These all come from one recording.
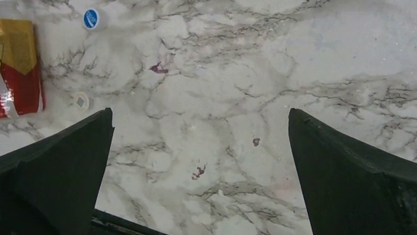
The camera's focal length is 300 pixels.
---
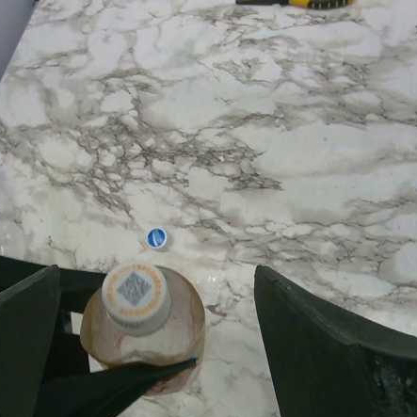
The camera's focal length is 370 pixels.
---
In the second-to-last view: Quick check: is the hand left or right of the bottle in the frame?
Right.

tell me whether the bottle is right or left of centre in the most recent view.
Left.

